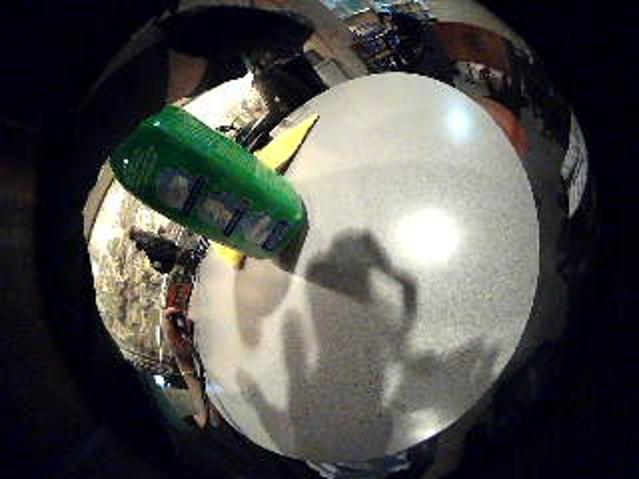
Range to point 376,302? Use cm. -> 7.1 centimeters
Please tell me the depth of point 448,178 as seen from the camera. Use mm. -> 70 millimeters
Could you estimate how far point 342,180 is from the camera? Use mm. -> 125 millimeters
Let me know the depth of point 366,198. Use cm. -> 10.3 centimeters
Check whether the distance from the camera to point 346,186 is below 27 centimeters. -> yes
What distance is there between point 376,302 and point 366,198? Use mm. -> 68 millimeters
